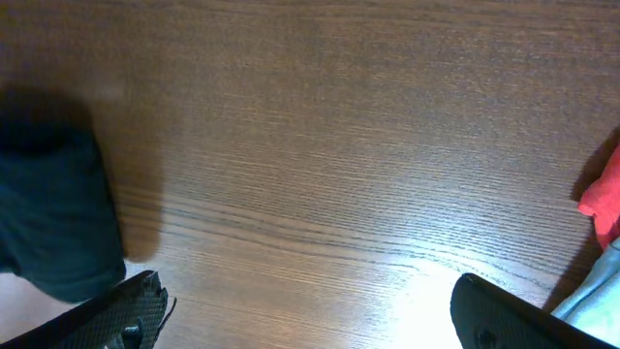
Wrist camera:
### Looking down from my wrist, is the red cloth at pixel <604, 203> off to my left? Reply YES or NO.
NO

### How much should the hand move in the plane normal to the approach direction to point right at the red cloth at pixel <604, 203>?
18.2 cm right, 2.5 cm down

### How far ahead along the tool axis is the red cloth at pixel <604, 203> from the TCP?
9.6 cm

